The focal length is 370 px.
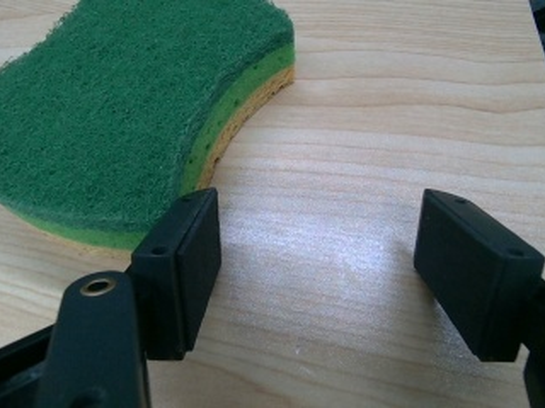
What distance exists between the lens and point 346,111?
5.37 inches

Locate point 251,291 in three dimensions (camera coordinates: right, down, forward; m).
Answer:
(-0.006, 0.025, 0.105)

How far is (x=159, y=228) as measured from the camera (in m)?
0.072

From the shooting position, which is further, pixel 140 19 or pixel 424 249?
pixel 140 19

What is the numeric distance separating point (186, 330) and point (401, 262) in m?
0.066

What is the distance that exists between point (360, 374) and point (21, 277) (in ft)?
0.322

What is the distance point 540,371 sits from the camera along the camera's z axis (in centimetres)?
6.0

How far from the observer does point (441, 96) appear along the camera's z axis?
13.9 cm

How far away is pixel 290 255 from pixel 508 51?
130 millimetres

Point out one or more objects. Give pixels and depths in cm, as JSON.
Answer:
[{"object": "sponge", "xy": [108, 109], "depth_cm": 10.0}]

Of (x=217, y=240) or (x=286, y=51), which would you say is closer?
(x=217, y=240)

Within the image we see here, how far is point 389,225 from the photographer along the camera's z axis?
113 millimetres

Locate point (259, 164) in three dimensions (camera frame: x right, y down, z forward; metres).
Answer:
(-0.004, -0.014, 0.126)

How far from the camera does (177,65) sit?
0.356ft

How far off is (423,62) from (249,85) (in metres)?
0.077

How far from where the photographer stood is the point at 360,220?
0.114 meters

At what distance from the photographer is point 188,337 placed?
6.9 cm

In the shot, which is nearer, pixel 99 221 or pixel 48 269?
pixel 99 221
